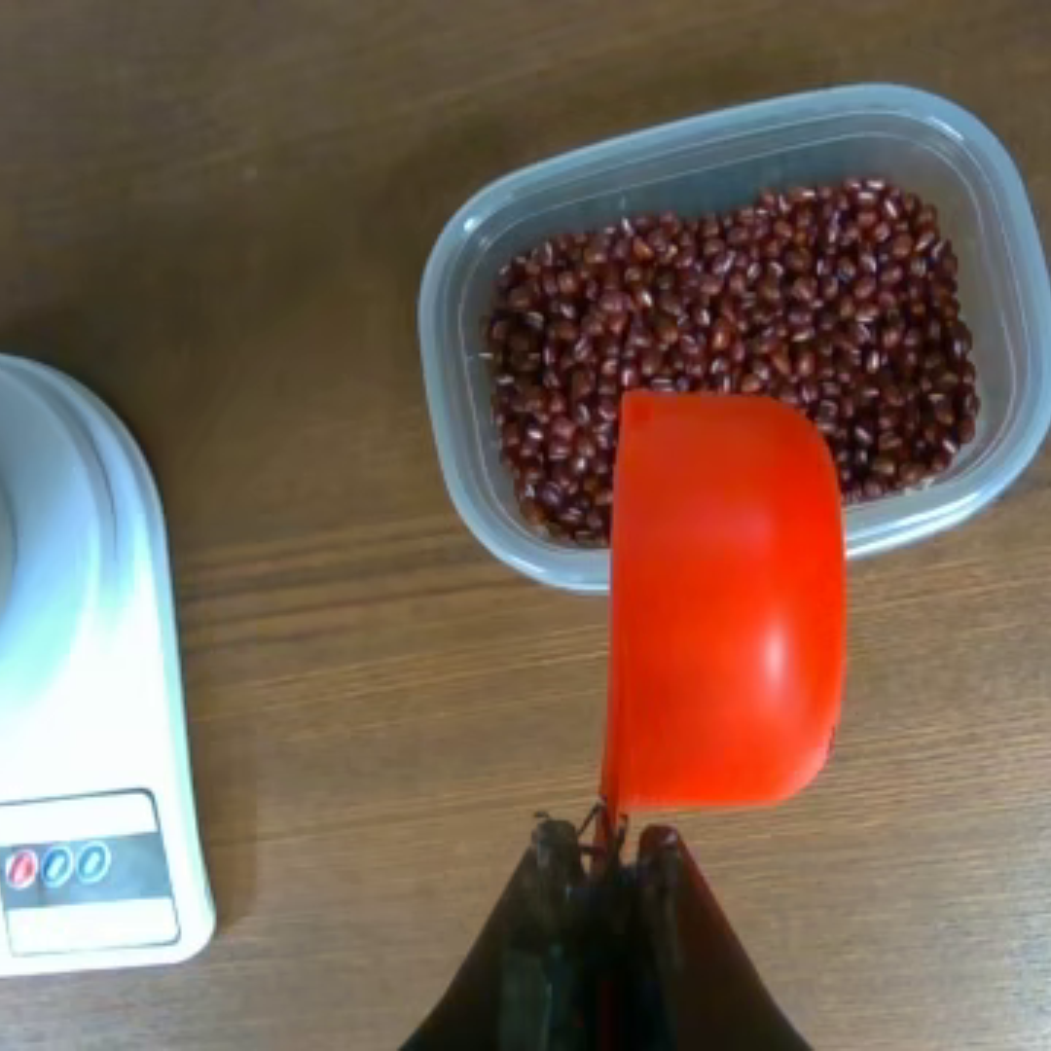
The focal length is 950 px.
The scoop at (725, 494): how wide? about 24 mm
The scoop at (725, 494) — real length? about 45 mm
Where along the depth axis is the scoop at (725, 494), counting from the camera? about 98 mm
